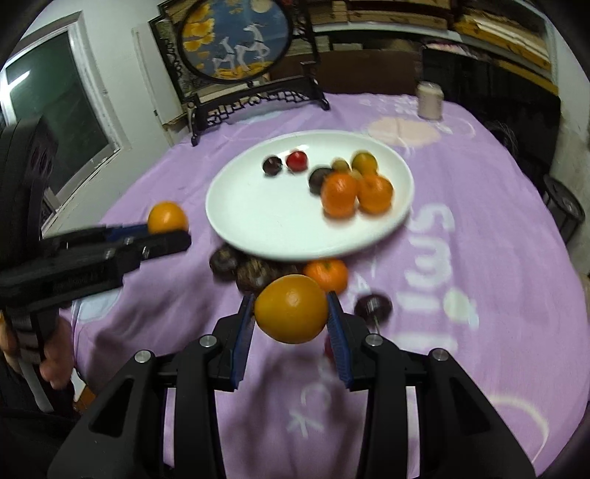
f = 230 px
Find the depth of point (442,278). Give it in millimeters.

~175 mm.

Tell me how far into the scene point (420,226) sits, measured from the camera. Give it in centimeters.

~22.2 cm.

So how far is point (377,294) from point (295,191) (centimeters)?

~17.9 cm.

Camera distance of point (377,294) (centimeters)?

~16.2 cm.

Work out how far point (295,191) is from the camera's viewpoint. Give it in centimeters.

~29.2 cm.

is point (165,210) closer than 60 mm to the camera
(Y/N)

N.

